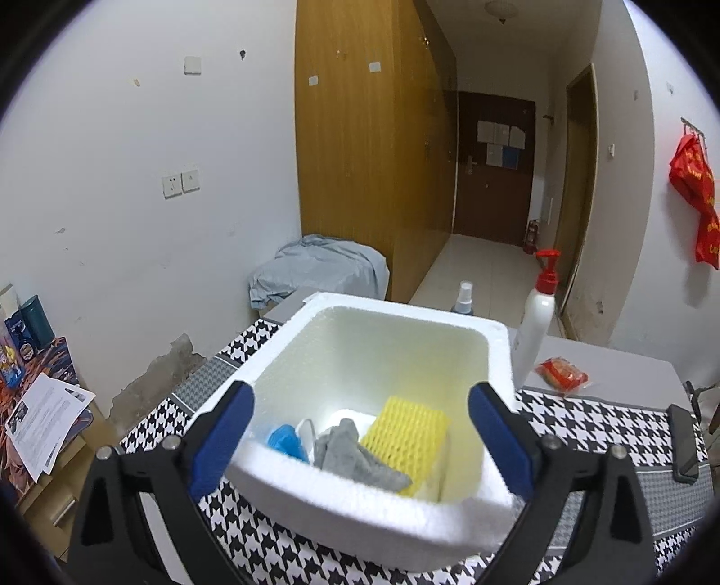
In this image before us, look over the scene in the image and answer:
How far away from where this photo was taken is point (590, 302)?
1.29 meters

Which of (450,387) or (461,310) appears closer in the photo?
(450,387)

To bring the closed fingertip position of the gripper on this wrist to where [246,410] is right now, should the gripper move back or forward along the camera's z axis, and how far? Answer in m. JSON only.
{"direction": "back", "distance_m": 0.031}

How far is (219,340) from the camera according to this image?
1216 millimetres

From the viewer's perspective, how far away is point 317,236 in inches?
62.55

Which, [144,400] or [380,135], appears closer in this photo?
[144,400]

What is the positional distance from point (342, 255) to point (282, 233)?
0.39 m

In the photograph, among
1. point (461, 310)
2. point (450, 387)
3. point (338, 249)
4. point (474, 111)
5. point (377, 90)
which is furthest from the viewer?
point (474, 111)

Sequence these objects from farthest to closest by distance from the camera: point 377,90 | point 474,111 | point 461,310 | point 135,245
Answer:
point 474,111, point 377,90, point 135,245, point 461,310

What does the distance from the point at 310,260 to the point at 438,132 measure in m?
1.66

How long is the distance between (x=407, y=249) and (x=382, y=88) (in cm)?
99.2

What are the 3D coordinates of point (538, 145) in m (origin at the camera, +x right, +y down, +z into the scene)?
(2.263, -2.049, 2.509)

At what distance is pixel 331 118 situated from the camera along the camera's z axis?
3.933ft

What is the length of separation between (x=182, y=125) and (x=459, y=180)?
3365 millimetres

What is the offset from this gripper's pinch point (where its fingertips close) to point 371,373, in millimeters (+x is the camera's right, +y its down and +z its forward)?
(10, 27, 126)

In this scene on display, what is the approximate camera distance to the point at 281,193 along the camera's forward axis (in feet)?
4.52

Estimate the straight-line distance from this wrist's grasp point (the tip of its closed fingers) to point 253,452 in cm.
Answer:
6.6

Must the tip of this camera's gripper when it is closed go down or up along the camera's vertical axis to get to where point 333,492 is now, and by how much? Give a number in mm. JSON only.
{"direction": "down", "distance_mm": 44}

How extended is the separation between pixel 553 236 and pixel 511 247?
1.00 metres

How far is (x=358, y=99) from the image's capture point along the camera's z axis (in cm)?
109.3

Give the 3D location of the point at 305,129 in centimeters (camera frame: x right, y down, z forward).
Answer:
(-30.3, -98.7, 128.8)

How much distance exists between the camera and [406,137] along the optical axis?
128.0 cm

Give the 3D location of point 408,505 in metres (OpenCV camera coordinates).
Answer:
(0.020, 0.084, 0.093)

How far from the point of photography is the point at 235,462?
11.0 cm

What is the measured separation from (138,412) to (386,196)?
153.9 cm

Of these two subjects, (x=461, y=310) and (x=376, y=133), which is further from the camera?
(x=376, y=133)

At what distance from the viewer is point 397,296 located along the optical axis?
170.1 cm
